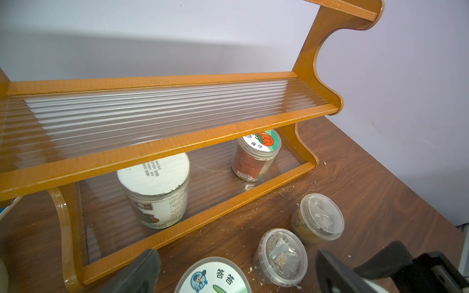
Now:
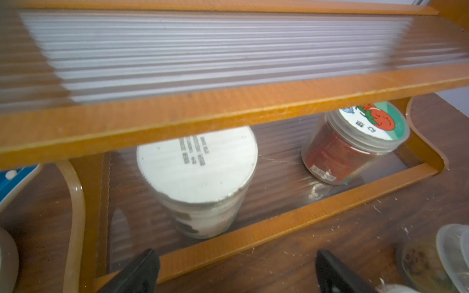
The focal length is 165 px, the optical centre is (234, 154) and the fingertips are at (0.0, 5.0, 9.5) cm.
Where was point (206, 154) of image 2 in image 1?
[159, 169]
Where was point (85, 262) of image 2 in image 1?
[75, 254]
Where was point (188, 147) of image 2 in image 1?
[148, 167]
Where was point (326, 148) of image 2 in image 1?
[241, 159]
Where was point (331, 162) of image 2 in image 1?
[246, 167]
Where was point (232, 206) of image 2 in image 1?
[177, 197]
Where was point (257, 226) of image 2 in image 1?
[200, 214]
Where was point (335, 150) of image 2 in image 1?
[245, 159]
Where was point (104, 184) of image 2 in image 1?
[78, 203]
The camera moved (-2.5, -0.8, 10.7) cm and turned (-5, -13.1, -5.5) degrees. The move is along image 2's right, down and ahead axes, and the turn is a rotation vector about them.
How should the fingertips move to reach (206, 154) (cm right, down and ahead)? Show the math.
Match in image 1: (159, 169)
Lens distortion: small
With the camera's turn undone = (159, 169) rotated by (5, 13.1, 5.5) degrees = (201, 149)
Parallax in x = 201 − 206 = -5 px, too small to triangulate
Estimated depth ≈ 11.0 cm
Right of the camera = (x − centre x) × depth ÷ focal length = (206 − 234) × 11.0 ÷ 165 = -1.9 cm
Down from the camera = (y − centre y) × depth ÷ focal length = (154 − 154) × 11.0 ÷ 165 = 0.0 cm
Offset = (right, down, depth) − fingertips = (-1.9, 0.0, 11.0) − (0.0, 5.0, 9.5) = (-1.9, -5.0, 1.5) cm
If I closed now, would that point be between the fingertips? no
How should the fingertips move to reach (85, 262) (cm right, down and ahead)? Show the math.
Match in image 1: (75, 254)
Lens distortion: small
With the camera's turn undone = (75, 254) rotated by (5, 13.1, 5.5) degrees = (134, 210)
Parallax in y = 210 − 262 = -52 px
Pixels from centre = 210 − 154 = 56 px
Depth = (focal length × move down − pixels from centre × move ahead) ÷ parallax = (165 × (-0.8) − 56 × 10.7) ÷ (-52) = (-132 − 599.2) ÷ (-52) = -731.2 ÷ (-52) = 14.1 cm
Right of the camera ≈ -12.8 cm
Down from the camera ≈ 8.6 cm
Offset = (right, down, depth) − fingertips = (-12.8, 8.6, 14.1) − (0.0, 5.0, 9.5) = (-12.8, 3.6, 4.6) cm
If I closed now, would that point be between the fingertips? no
